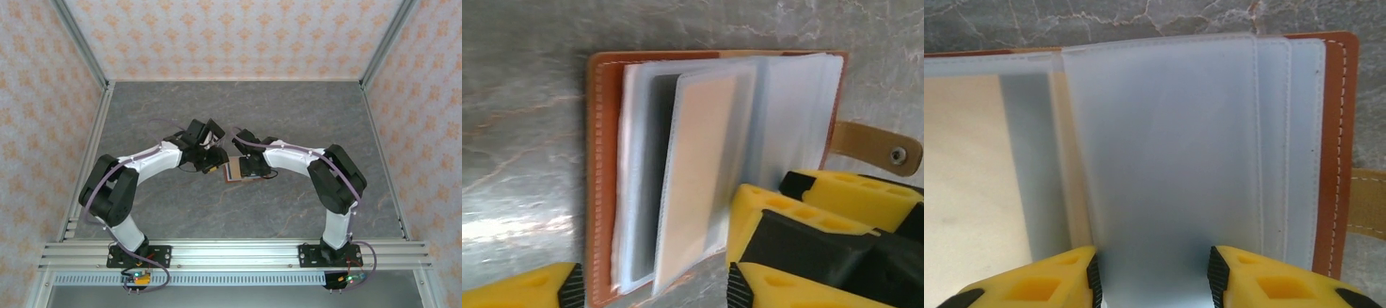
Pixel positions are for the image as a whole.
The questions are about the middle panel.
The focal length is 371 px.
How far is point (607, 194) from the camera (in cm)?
14.0
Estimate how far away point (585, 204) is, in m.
0.143
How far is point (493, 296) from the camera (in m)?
0.071
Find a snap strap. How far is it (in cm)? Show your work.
Pixel: (877, 149)
Endpoints: (834, 133), (920, 162)
Apparent size = sqrt((920 - 834)^2 + (162 - 133)^2) = 91 px
True size ≈ 4.7 cm
Distance from the camera = focal length * true size / apparent size = 371 * 4.7 / 91 = 19.2 cm
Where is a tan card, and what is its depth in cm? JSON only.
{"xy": [704, 165], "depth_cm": 15.4}
